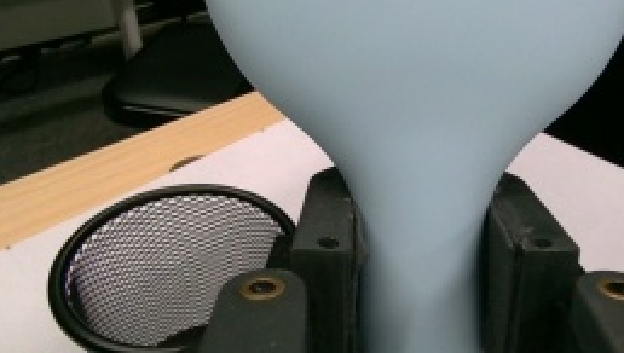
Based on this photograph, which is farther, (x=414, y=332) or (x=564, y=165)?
(x=564, y=165)

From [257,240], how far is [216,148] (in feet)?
0.850

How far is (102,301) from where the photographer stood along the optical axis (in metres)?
0.220

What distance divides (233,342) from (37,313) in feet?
0.938

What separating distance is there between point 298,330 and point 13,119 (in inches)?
73.85

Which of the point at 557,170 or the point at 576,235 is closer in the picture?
the point at 576,235

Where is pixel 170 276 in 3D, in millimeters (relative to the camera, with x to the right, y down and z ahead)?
(-64, 47, 250)

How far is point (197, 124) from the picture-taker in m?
0.511

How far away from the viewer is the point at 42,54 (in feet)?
6.784

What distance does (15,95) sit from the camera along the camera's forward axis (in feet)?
6.017

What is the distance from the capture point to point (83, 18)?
1620 mm

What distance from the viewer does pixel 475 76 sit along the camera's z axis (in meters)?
0.069

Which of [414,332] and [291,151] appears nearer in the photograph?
[414,332]

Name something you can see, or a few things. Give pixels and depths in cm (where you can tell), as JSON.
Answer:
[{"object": "round black mesh strainer", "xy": [165, 267]}, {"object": "hairbrush", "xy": [424, 66], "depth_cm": 6.9}]

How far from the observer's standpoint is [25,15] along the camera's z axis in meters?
1.519

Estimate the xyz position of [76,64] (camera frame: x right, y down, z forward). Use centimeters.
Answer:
(-83.4, -39.9, 203.3)

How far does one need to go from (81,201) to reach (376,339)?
37.7 centimetres

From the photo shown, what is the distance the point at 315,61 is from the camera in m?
0.072
